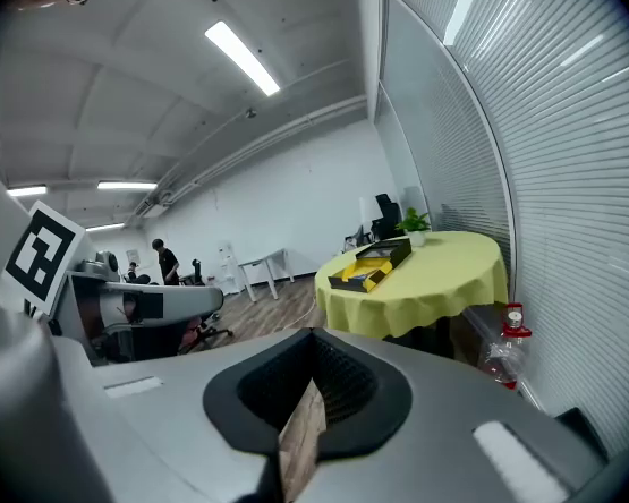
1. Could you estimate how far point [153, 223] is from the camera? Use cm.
456.9 cm
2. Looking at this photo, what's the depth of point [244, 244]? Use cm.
369.2 cm
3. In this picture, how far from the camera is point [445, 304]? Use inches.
17.2 in
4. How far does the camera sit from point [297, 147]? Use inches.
116.6 in
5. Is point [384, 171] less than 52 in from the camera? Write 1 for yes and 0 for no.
0
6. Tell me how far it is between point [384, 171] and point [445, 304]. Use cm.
282.3 cm
